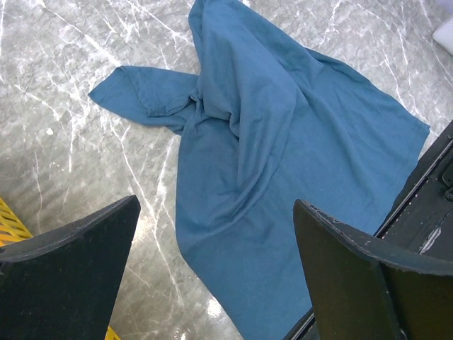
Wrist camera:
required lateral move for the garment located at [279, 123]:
right
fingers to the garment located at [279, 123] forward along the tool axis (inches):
8.5
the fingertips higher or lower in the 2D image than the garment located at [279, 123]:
lower
